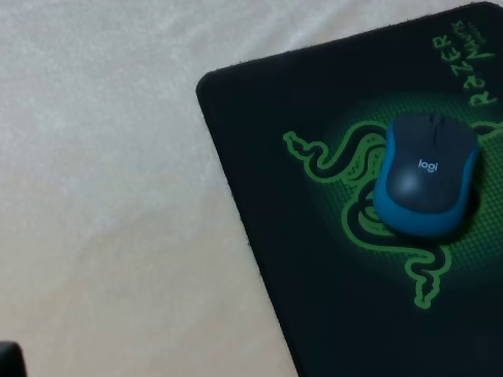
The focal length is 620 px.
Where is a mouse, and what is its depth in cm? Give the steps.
Position in the image: (420, 192)
Endpoints: (381, 165), (471, 184)
Span in the image = sqrt((471 - 381)**2 + (184 - 165)**2) = 92 px
True span ~ 5.4 cm
Distance = focal length * true span / span in the image = 620 * 5.4 / 92 = 36.4 cm
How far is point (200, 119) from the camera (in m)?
0.442
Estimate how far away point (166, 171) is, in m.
0.420
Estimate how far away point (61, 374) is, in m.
0.104
